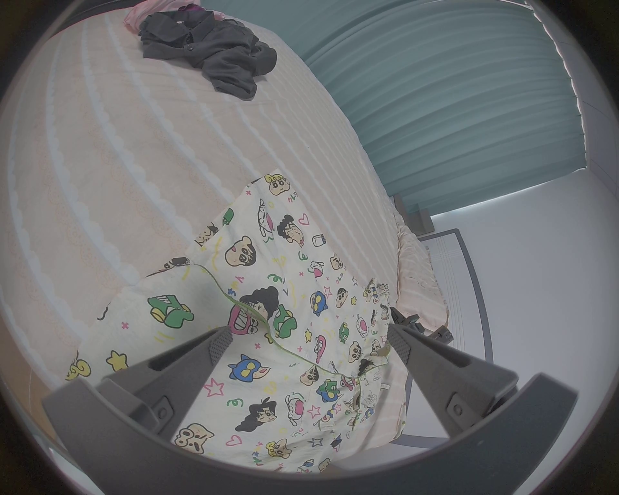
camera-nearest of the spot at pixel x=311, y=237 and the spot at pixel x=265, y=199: The spot at pixel x=265, y=199.
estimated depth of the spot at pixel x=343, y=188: 51.7 centimeters.
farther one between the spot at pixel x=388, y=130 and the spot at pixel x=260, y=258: The spot at pixel x=388, y=130.
